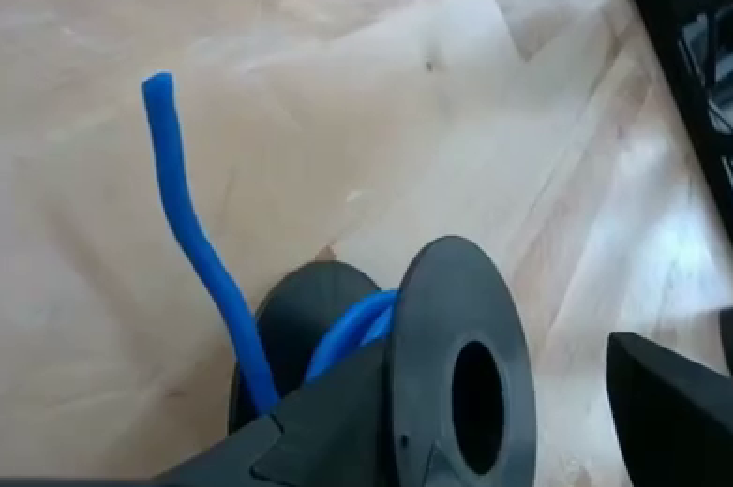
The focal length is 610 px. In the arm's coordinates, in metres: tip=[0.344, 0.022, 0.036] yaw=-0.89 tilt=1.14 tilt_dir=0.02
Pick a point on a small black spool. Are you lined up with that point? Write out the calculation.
Small black spool: pixel (458, 457)
Going straight down, the gripper lands at: (468, 365)
Offset right in the picture ~ -0.002 m
Offset up in the picture ~ -0.017 m
Picture right, in the arm's axes = (cos(yaw), sin(yaw)) = (cos(-0.89), sin(-0.89)) = (0.629, -0.777)
Picture up, in the arm's axes = (-sin(yaw), cos(yaw)) = (0.777, 0.629)
Move = offset right * picture right + offset up * picture up = -0.002 * (0.629, -0.777) + (-0.017) * (0.777, 0.629) = (-0.014, -0.009) m
Goal = tip + move = (0.344, 0.022) + (-0.014, -0.009) = (0.330, 0.013) m
Length of the move = sqrt((-0.014)**2 + (-0.009)**2) = 0.017 m
Lined up (within 0.02 m)? 0.017 < 0.02, so yes
